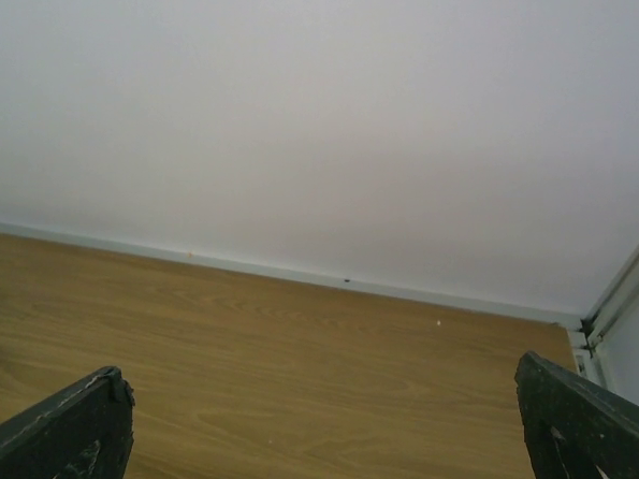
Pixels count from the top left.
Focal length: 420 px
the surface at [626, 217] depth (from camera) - 491 millimetres.
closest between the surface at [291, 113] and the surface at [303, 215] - The surface at [291, 113].
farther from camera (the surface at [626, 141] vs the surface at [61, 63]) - The surface at [61, 63].
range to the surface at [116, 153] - 593 millimetres.
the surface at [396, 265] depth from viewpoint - 627 millimetres.
